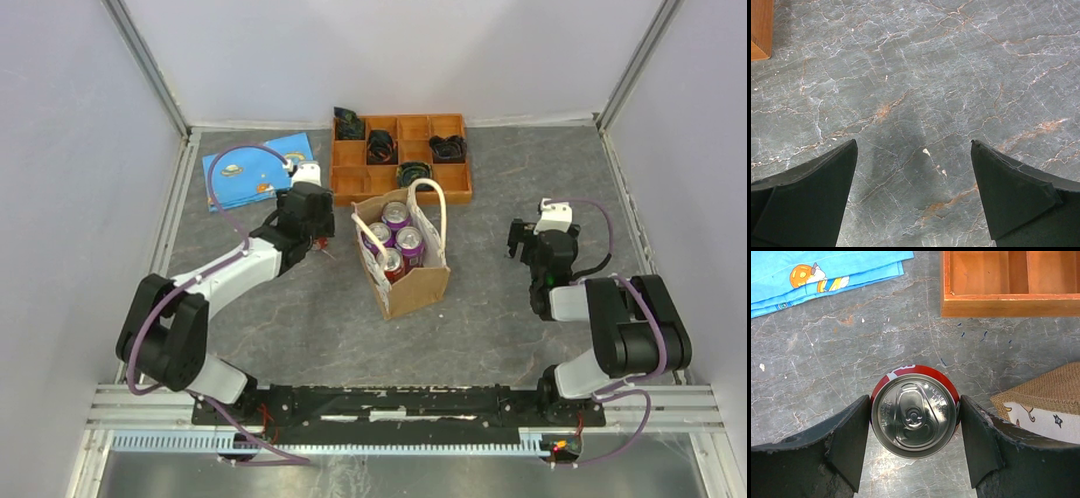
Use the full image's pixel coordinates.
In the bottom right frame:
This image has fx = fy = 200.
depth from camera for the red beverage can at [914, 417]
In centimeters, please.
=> It's about 12.6 cm away.
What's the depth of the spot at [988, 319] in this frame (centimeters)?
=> 25.1 cm.
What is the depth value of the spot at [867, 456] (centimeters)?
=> The spot at [867, 456] sits about 24.1 cm away.
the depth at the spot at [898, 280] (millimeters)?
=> 260 mm or so.
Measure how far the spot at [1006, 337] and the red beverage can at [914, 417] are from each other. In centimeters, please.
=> About 18.1 cm.
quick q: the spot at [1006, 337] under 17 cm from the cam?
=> no
